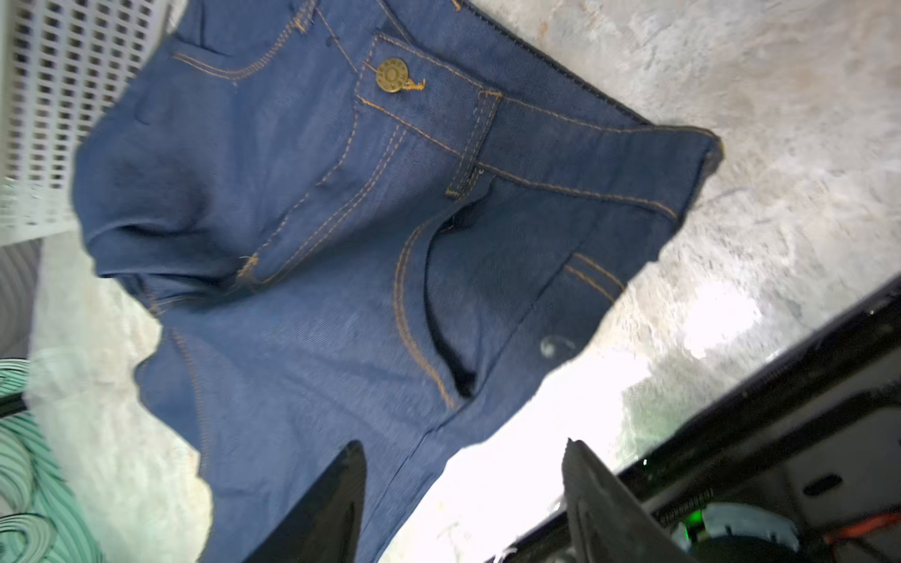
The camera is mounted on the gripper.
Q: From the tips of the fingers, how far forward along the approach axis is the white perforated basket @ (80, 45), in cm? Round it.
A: Around 25 centimetres to go.
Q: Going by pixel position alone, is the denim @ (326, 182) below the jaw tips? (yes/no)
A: No.
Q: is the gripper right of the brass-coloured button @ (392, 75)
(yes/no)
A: yes
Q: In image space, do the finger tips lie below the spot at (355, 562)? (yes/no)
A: No.
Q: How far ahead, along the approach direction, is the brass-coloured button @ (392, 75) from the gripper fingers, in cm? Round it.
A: Approx. 18 centimetres.
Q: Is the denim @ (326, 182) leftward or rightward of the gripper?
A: Going by the photo, left.
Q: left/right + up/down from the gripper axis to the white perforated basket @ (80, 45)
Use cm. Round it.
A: Move 31 centimetres left and 13 centimetres up.
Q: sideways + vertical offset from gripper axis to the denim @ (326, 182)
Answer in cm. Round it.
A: Move the gripper 10 centimetres left and 4 centimetres up.
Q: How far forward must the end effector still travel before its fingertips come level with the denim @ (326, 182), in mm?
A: Something like 179 millimetres.
